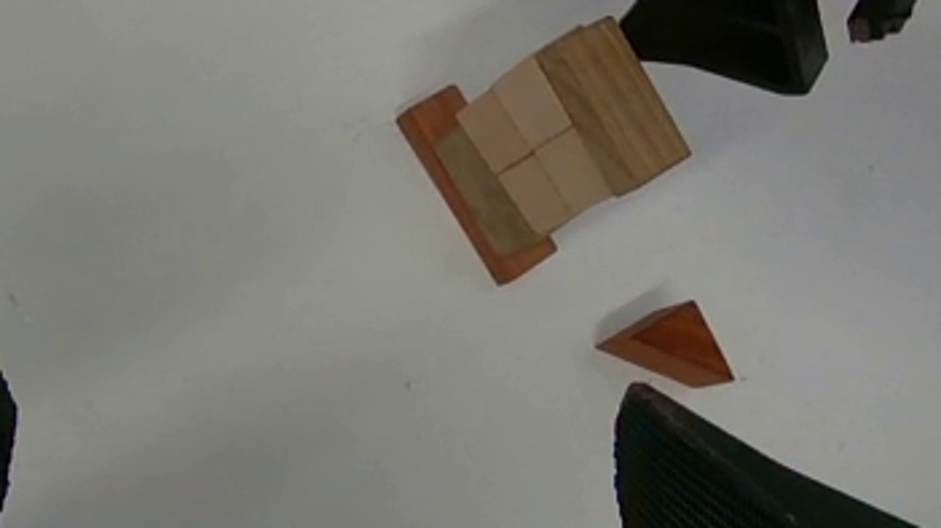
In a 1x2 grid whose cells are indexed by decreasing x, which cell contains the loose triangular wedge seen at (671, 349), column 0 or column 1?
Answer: column 0
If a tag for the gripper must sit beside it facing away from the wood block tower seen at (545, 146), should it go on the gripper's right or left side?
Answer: left
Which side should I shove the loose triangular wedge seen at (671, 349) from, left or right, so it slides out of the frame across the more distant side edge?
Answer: right
